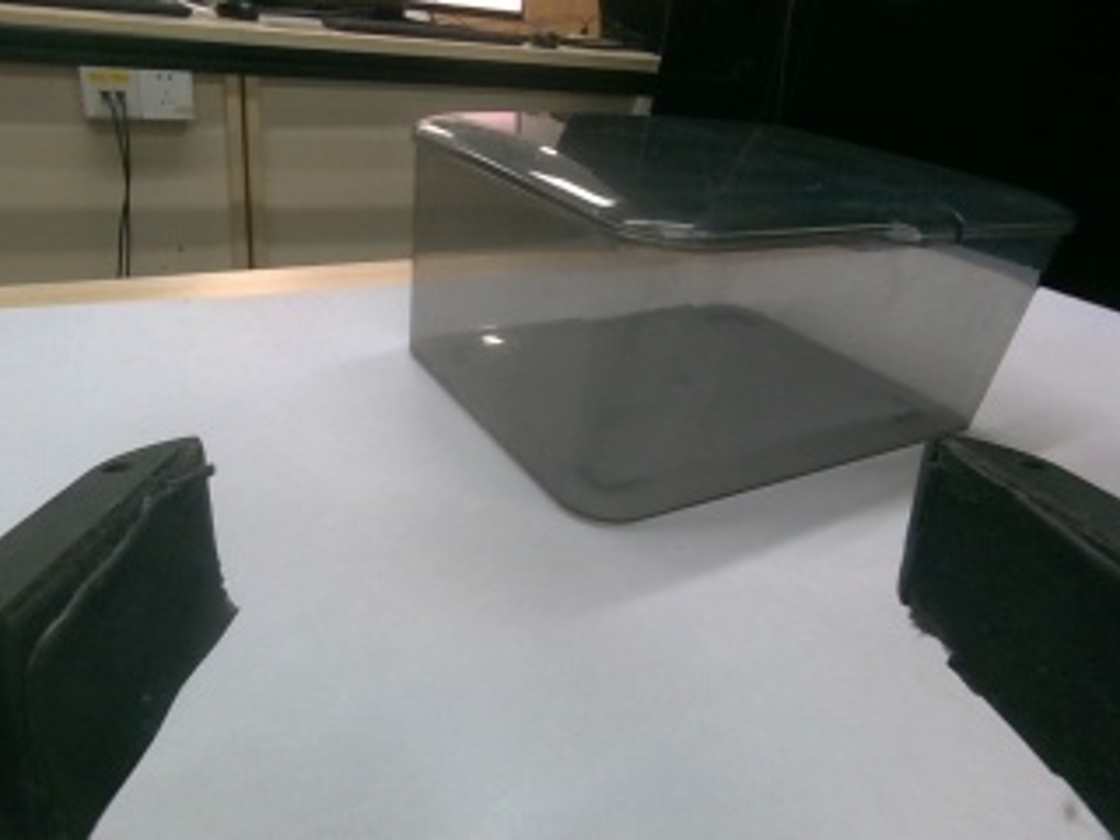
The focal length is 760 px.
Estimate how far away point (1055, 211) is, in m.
0.295
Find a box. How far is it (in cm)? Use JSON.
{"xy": [722, 295], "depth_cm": 22.5}
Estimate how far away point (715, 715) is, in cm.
19.3
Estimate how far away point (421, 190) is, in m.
0.317
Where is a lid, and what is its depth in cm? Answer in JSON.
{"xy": [680, 183], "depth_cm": 24.9}
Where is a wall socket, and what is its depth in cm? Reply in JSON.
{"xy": [155, 92], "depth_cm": 125.5}
